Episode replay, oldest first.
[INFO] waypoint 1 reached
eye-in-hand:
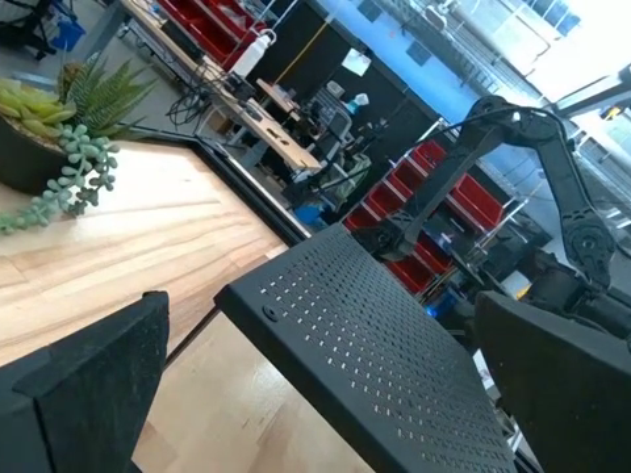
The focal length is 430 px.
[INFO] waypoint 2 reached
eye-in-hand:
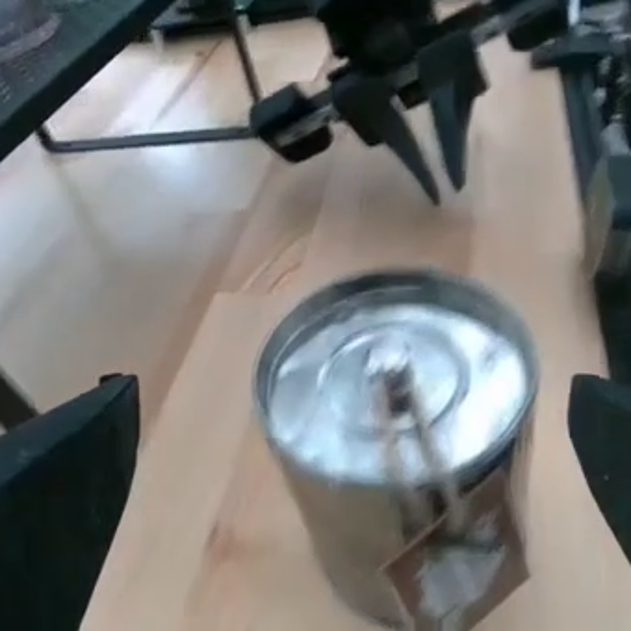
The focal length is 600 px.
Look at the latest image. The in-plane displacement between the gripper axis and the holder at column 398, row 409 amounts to 12 mm to the right and 21 mm down.
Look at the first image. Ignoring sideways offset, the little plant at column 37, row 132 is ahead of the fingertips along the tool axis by 235 mm.
